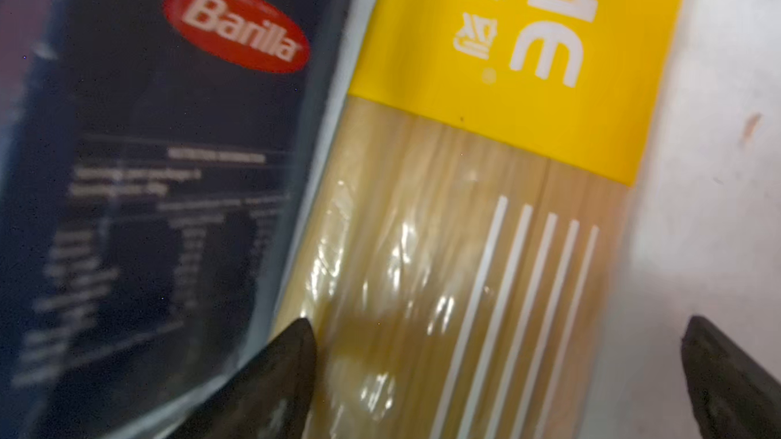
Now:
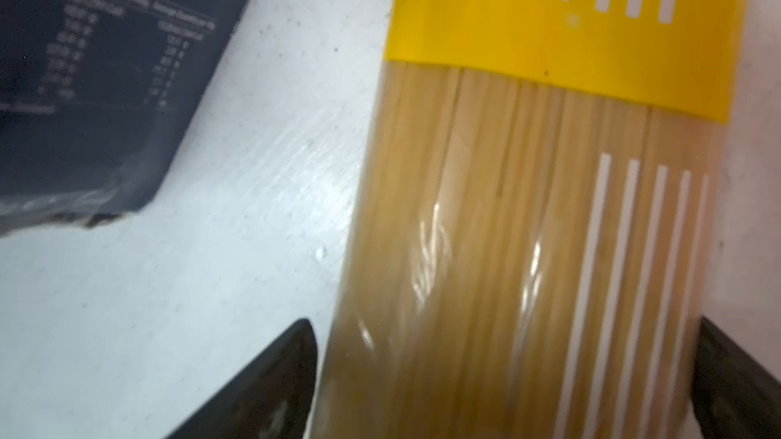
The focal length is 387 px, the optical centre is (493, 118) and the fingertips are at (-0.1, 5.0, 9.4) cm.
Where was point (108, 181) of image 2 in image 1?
[226, 365]
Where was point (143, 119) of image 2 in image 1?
[246, 299]
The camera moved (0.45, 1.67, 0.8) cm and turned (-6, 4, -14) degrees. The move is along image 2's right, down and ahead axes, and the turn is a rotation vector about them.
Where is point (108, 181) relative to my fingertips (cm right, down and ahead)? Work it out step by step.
Match in image 1: (226, 365)
Lens distortion: small, but non-square pixels can throw off triangulation
Depth by eye ≈ 9.4 cm
Right of the camera = (x - centre x) × depth / focal length = (108 - 493) × 9.4 / 387 = -9.4 cm
Down from the camera = (y - centre y) × depth / focal length = (181 - 118) × 9.4 / 387 = 1.5 cm
From the fingertips = (right, down, depth) - fingertips = (-9.4, 1.5, 9.4) - (-0.1, 5.0, 9.4) = (-9.3, -3.5, 0.0) cm
Would the fingertips close on that exact spot? no
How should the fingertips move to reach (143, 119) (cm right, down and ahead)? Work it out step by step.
Match in image 1: (246, 299)
Lens distortion: small, but non-square pixels can throw off triangulation
Depth by eye ≈ 9.5 cm
Right of the camera = (x - centre x) × depth / focal length = (143 - 493) × 9.5 / 387 = -8.6 cm
Down from the camera = (y - centre y) × depth / focal length = (119 - 118) × 9.5 / 387 = 0.0 cm
From the fingertips = (right, down, depth) - fingertips = (-8.6, 0.0, 9.5) - (-0.1, 5.0, 9.4) = (-8.5, -5.0, 0.1) cm
Would the fingertips close on that exact spot? no
